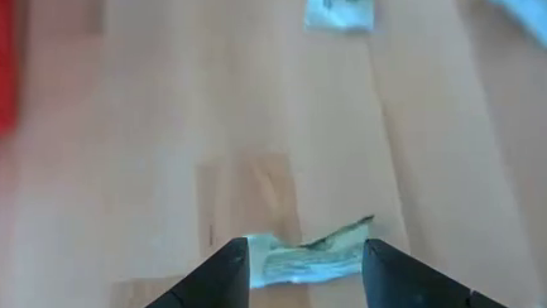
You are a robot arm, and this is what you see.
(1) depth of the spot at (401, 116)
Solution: 7.3 inches.
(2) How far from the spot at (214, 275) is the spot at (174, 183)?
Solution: About 4.3 inches.
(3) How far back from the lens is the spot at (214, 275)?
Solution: 3.1 inches.
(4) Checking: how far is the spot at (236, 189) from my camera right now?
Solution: Around 7.1 inches.
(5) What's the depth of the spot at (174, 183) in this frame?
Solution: Around 7.2 inches.
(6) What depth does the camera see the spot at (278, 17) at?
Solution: The spot at (278, 17) sits about 8.3 inches away.
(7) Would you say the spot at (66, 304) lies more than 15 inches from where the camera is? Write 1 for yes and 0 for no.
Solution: 0
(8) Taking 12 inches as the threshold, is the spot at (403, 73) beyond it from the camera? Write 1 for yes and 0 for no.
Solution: 0
